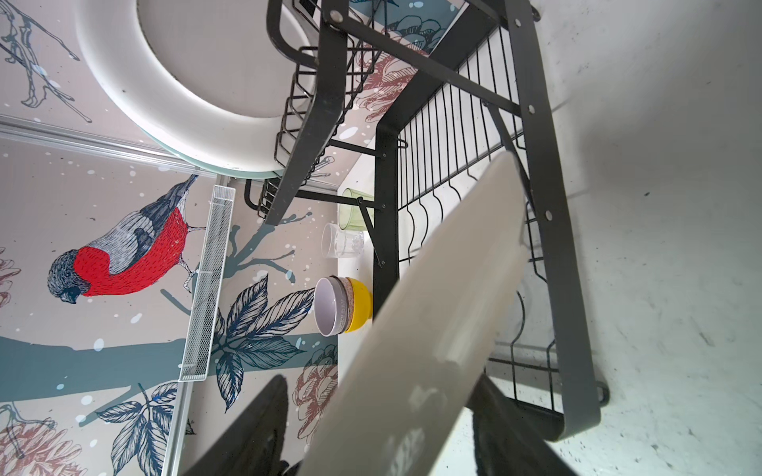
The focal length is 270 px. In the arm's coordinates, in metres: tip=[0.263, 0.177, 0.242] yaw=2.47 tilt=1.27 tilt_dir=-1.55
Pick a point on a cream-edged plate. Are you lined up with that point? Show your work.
Cream-edged plate: at (186, 63)
Going straight down, the gripper lands at: (666, 361)
Error right in the picture ~ -0.106 m
Error up in the picture ~ 0.204 m
Picture right, in the arm's axes = (cos(yaw), sin(yaw)) = (cos(2.47), sin(2.47)) = (-0.783, 0.622)
Picture up, in the arm's axes = (-sin(yaw), cos(yaw)) = (-0.622, -0.783)
Move = error right * picture right + error up * picture up = -0.106 * (-0.783, 0.622) + 0.204 * (-0.622, -0.783) = (-0.044, -0.226) m
Target = tip + move = (0.263, 0.177) + (-0.044, -0.226) = (0.219, -0.049) m
Distance to move = sqrt((-0.044)**2 + (-0.226)**2) = 0.230 m
Lined up (within 0.02 m)? 0.230 >= 0.02, so no
